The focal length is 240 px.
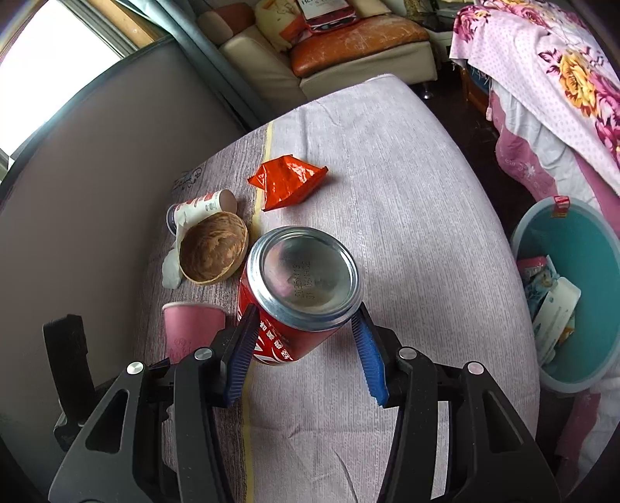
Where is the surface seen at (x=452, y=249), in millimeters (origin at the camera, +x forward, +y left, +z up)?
(173, -123, 1)

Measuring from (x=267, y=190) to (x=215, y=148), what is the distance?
790mm

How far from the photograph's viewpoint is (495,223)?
0.161 metres

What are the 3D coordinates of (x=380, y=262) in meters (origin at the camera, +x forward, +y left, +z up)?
(0.200, -0.065, -0.011)

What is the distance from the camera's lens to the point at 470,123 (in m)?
0.764

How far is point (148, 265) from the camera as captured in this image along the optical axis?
16.62 inches

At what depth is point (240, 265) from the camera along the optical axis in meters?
0.260

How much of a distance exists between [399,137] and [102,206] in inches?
24.68

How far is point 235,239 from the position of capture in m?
0.302

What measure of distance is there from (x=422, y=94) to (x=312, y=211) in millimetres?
1173

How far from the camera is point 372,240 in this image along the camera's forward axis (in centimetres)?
21.3

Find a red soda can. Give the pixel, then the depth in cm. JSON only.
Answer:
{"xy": [302, 286], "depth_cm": 10.7}

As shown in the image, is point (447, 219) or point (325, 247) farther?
point (447, 219)

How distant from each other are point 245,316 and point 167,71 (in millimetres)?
1060

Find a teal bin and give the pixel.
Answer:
(596,271)

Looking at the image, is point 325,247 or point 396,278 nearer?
point 325,247

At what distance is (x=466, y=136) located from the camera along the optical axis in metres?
0.761

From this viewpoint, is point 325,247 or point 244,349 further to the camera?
point 325,247

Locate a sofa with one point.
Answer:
[349, 42]

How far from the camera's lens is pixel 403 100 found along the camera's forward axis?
27.7 centimetres
